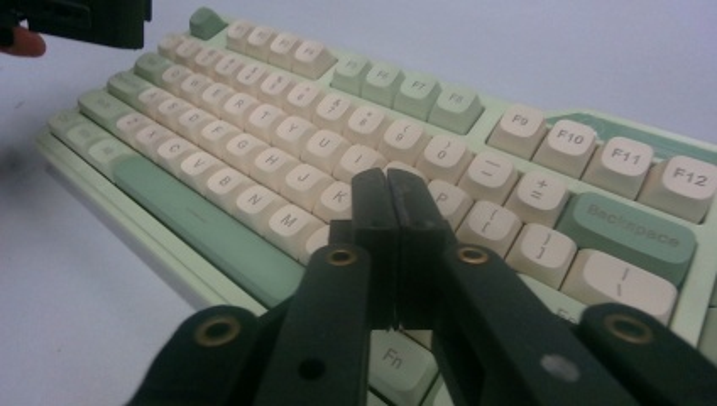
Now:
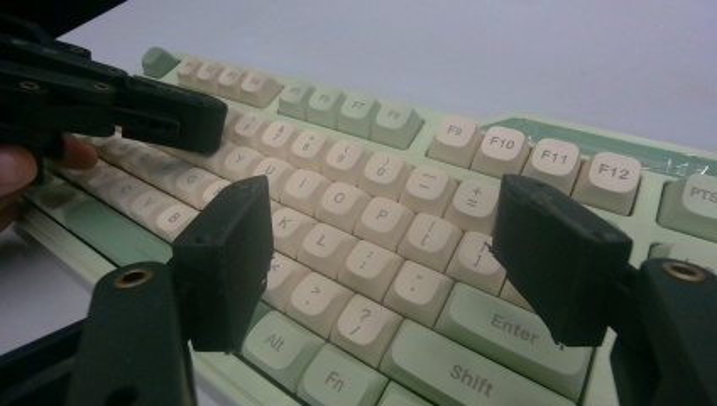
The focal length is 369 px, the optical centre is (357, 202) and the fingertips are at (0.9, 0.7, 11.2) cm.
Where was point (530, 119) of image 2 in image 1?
[596, 116]
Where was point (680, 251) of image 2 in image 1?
out of view
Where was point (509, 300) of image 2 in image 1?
[571, 294]
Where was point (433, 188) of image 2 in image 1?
[497, 176]
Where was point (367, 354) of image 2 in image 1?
[422, 335]
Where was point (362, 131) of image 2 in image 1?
[420, 112]
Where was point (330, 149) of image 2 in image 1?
[388, 127]
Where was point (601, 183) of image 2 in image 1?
[675, 187]
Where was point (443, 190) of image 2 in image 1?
[507, 179]
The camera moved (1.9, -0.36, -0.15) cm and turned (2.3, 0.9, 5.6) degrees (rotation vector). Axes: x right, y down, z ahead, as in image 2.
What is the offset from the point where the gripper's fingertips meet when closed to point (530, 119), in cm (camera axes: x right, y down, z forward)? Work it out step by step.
In image 1: (596, 116)
Lens distortion: small
Without the rotation = (596, 116) rotated by (-2.3, -0.9, -5.6) degrees = (577, 110)
Parallax in x = 577 - 530 = 47 px
Pixels from centre = 577 - 357 = 220 px
Depth = (focal length * move right - pixels from centre * move ahead) / parallax = (369 * 1.9 - 220 * (-0.15)) / 47 = (701.1 - (-33)) / 47 = 734.1 / 47 = 15.6 cm
Right of the camera = (x - centre x) * depth / focal length = (530 - 357) * 15.6 / 369 = 7.3 cm
Down from the camera = (y - centre y) * depth / focal length = (119 - 202) * 15.6 / 369 = -3.5 cm
Offset = (right, down, depth) - fingertips = (7.3, -3.5, 15.6) - (0.9, 0.7, 11.2) = (6.4, -4.2, 4.4) cm
Would closing now pinch that exact spot? no
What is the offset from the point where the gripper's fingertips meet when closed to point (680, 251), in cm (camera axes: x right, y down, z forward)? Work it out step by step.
In image 1: out of view, so can't triangulate
Depth by eye ≈ 10.6 cm
Right of the camera = (x - centre x) * depth / focal length = (680 - 357) * 10.6 / 369 = 9.3 cm
Down from the camera = (y - centre y) * depth / focal length = (251 - 202) * 10.6 / 369 = 1.4 cm
Offset = (right, down, depth) - fingertips = (9.3, 1.4, 10.6) - (0.9, 0.7, 11.2) = (8.4, 0.7, -0.6) cm
Would closing now pinch that exact spot? no
